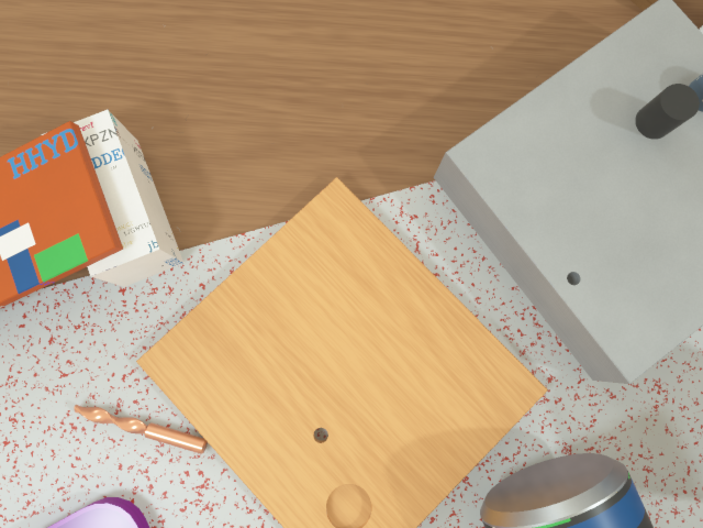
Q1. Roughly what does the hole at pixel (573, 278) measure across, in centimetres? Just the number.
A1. 0.6

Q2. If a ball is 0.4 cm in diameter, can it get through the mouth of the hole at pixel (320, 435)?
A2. Yes

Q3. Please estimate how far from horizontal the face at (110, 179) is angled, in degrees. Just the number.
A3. 0

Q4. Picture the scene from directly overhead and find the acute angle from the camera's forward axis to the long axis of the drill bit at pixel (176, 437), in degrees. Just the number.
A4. 78

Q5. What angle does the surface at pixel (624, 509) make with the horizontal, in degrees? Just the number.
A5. 31

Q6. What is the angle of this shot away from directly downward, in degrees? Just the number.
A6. 9

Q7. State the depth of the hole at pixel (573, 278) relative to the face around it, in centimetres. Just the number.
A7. 0.9

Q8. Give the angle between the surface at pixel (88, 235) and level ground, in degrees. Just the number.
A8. 11

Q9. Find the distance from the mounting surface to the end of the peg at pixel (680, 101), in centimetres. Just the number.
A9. 2.2

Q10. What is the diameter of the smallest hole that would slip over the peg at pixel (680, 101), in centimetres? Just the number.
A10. 1.7

